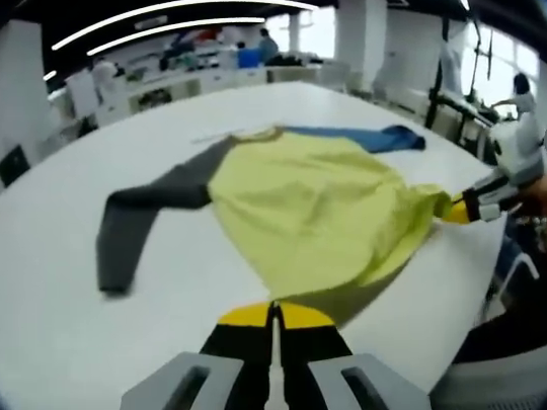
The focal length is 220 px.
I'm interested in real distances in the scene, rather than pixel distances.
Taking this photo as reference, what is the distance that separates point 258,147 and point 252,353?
1.269ft

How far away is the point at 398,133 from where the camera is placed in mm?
494

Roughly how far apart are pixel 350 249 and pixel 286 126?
0.383 m

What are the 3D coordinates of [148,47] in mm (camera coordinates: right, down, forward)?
(-3458, -4454, 4011)

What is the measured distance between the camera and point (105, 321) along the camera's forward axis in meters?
0.151

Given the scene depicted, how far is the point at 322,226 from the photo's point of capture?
0.252 metres

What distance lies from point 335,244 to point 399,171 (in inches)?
9.69

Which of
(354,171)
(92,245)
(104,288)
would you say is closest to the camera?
(104,288)

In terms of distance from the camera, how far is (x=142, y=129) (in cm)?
59.3

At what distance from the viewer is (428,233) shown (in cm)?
24.0

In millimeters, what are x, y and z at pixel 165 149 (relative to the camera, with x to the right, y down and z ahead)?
(-249, -131, 443)

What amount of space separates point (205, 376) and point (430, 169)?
50.6cm

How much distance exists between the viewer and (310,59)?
11.276ft

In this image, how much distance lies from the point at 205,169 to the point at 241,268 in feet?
0.684

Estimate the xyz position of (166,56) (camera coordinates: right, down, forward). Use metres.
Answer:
(-2.931, -4.154, 4.356)

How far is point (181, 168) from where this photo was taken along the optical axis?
363mm

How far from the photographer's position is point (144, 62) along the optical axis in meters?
4.177

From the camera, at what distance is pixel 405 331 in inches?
5.85

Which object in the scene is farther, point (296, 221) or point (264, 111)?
point (264, 111)

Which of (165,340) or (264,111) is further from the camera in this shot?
(264,111)

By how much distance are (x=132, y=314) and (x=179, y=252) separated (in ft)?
0.304

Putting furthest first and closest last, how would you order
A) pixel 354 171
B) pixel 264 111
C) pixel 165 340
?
pixel 264 111, pixel 354 171, pixel 165 340
